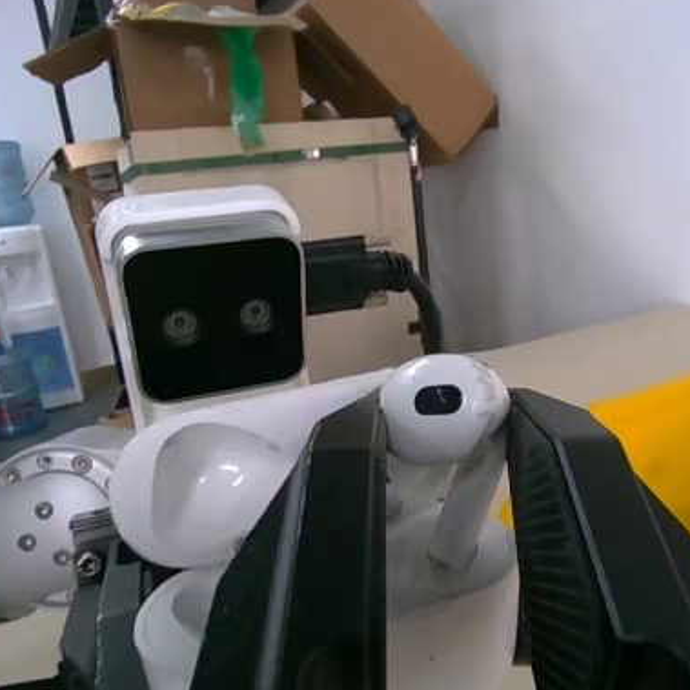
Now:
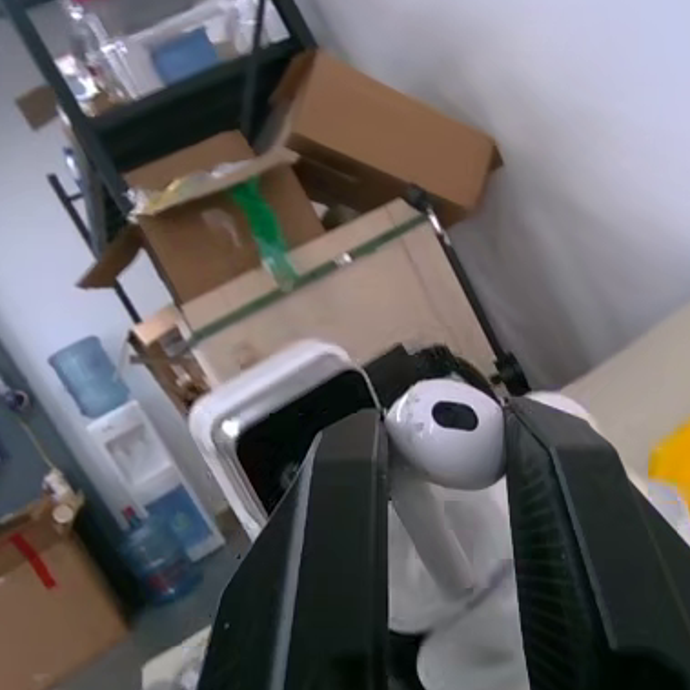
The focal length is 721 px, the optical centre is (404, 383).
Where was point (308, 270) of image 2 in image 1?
[273, 151]
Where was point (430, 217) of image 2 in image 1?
[411, 147]
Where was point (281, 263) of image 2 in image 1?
[251, 125]
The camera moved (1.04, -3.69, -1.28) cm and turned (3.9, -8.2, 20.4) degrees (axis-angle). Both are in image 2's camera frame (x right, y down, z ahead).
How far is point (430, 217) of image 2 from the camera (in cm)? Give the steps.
Match in image 1: (411, 147)
Lens distortion: small
With the camera's turn undone = (411, 147) rotated by (-3.9, 8.2, -20.4) degrees = (438, 193)
Disparity in y = 193 - 217 = -24 px
Pixels from centre = 193 - 383 = -190 px
Depth = (focal length × move down - pixels from centre × move ahead) / disparity = (721 × (-3.69) - (-190) × (-1.28)) / (-24) = (-2660.49 - 243.2) / (-24) = -2903.69 / (-24) = 121.0 cm
